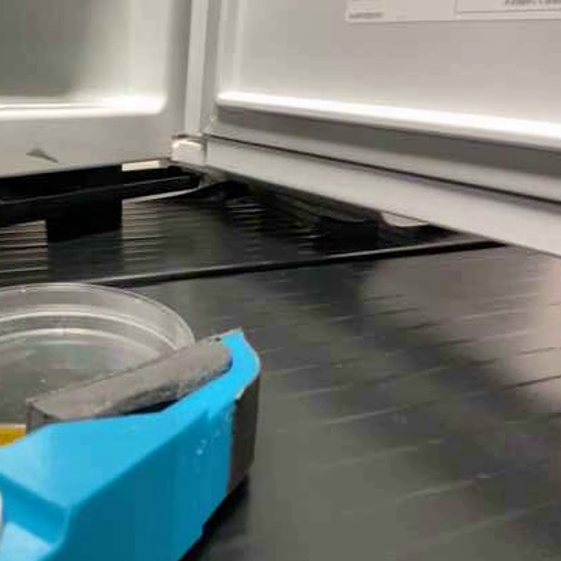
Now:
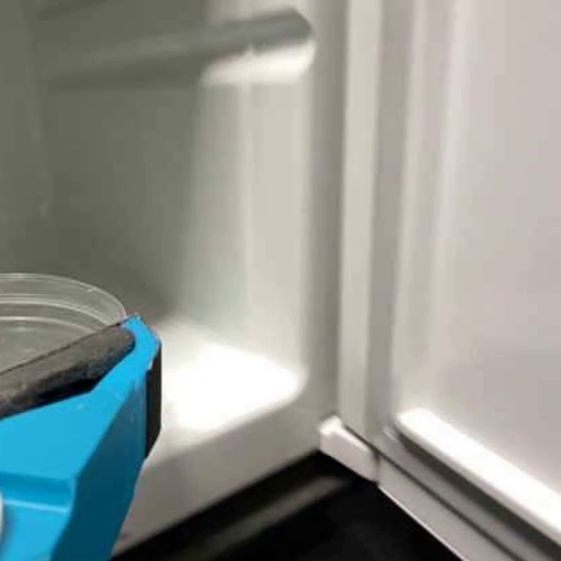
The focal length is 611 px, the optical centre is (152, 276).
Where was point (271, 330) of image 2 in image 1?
[147, 70]
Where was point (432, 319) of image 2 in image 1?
[240, 29]
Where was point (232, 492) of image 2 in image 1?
[117, 162]
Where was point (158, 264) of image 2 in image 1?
[64, 51]
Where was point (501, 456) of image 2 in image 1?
[268, 94]
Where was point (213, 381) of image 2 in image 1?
[107, 103]
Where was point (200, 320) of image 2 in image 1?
[93, 84]
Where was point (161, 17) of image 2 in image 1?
out of view
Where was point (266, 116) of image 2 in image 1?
out of view
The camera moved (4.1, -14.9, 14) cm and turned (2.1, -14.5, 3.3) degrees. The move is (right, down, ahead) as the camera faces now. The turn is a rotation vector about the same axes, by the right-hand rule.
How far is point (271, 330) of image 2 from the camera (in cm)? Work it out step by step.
Match in image 1: (147, 70)
Lens distortion: small
With the camera's turn undone = (147, 70) rotated by (-2.1, 14.5, -3.3) degrees = (292, 85)
Shift in y = 85 - 330 = -245 px
Pixels from centre = 85 - 276 = -191 px
Depth = (focal length · move down - pixels from centre · move ahead) / shift = (611 · (-14.9) - (-191) · 14) / (-245) = (-9103.9 - (-2674)) / (-245) = -6429.9 / (-245) = 26.2 cm
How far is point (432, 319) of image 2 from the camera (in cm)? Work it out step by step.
Match in image 1: (240, 29)
Lens distortion: small
With the camera's turn undone = (240, 29) rotated by (-2.1, 14.5, -3.3) degrees = (390, 29)
Shift in y = 29 - 319 = -290 px
Pixels from centre = 29 - 276 = -247 px
Depth = (focal length · move down - pixels from centre · move ahead) / shift = (611 · (-14.9) - (-247) · 14) / (-290) = (-9103.9 - (-3458)) / (-290) = -5645.9 / (-290) = 19.5 cm
